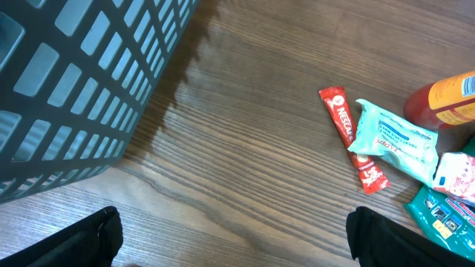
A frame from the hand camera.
From the end effector fingertips to the sachet at pixel [349, 133] it is twenty-eight centimetres.
